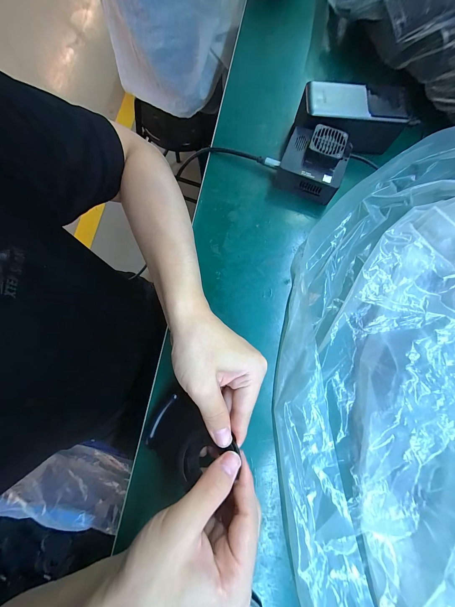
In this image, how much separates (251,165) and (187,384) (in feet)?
0.974

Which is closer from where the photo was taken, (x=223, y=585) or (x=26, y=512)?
(x=223, y=585)

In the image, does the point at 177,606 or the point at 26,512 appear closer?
the point at 177,606

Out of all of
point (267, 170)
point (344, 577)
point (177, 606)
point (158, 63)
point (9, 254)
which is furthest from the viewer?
point (158, 63)

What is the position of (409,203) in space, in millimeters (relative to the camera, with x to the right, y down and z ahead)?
(208, -114, 266)

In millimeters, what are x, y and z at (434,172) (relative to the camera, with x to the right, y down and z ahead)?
(235, -149, 265)

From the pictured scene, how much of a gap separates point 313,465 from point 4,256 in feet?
1.040

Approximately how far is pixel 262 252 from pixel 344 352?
0.479 feet

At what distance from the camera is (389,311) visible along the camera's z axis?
0.229 meters

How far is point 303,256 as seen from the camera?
0.290 m

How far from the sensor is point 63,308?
298 millimetres

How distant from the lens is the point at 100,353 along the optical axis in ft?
1.258

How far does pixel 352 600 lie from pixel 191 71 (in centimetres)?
99.1

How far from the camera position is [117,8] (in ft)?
1.635

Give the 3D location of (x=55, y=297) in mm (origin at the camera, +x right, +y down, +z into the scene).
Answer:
(-207, -7, 282)

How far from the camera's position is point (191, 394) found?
0.595 feet

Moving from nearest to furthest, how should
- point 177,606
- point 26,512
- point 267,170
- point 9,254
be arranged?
point 177,606 → point 9,254 → point 267,170 → point 26,512

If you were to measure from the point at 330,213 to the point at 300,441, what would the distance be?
27.3cm

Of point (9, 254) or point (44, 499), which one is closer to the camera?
point (9, 254)

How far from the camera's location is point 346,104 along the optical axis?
11.59 inches

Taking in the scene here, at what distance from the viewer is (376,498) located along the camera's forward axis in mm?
212

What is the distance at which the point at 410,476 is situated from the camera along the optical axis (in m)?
0.214

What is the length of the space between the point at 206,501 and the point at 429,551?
0.684ft
